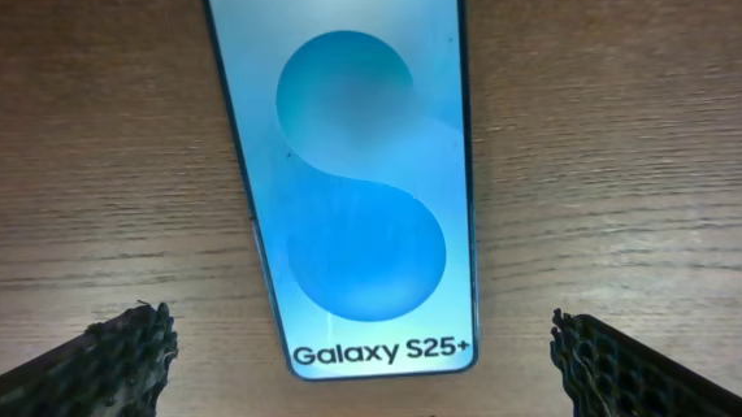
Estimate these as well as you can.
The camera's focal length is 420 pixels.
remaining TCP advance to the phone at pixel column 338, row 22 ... 6 cm.
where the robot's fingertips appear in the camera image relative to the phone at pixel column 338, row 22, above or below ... Below.
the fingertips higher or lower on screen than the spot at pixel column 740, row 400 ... Higher.
